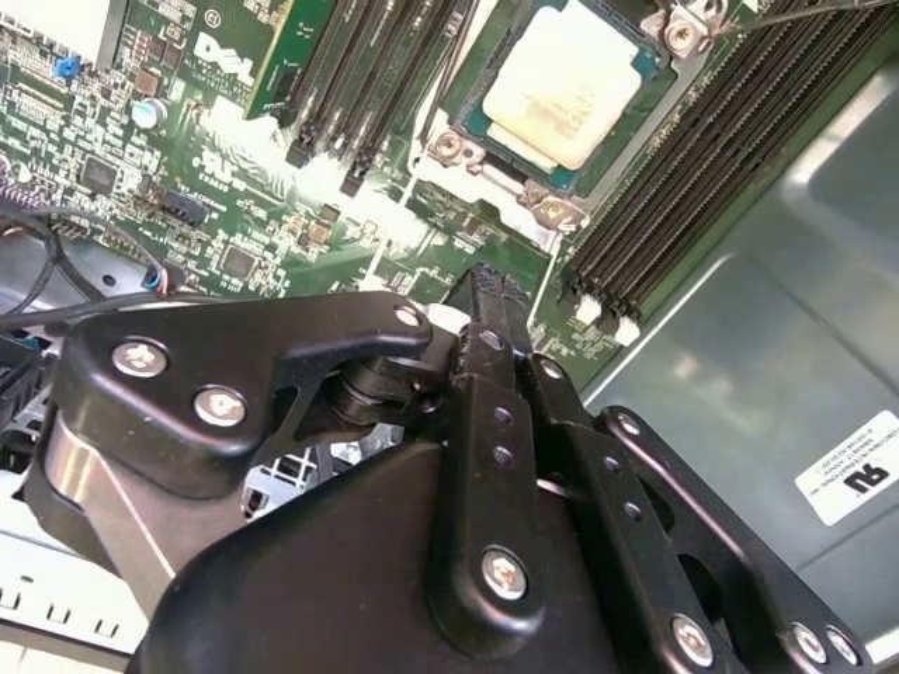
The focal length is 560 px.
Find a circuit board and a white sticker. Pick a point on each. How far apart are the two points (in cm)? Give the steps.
Circuit board: at (166, 141), depth ≈ 20.2 cm
White sticker: at (860, 469), depth ≈ 14.0 cm
Offset in the image plane ≈ 23.3 cm
Depth offset = 20.2 − 14.0 = 6.2 cm
Distance = √(offset in the image plane² + depth offset²) = √(23.3² + 6.2²) = 24.1 cm
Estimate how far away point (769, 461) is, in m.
0.16
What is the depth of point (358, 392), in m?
0.11
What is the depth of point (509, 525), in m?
0.07
